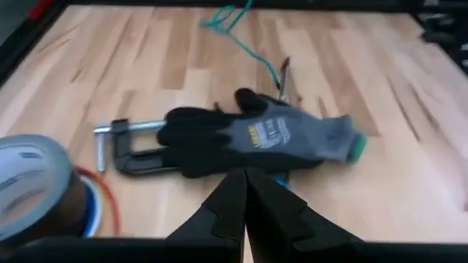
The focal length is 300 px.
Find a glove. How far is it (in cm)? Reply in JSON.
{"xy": [273, 138], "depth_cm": 32.0}
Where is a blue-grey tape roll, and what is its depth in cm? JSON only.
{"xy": [5, 201], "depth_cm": 27.9}
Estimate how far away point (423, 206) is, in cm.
31.4
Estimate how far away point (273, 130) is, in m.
0.328
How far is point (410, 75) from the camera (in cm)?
47.0
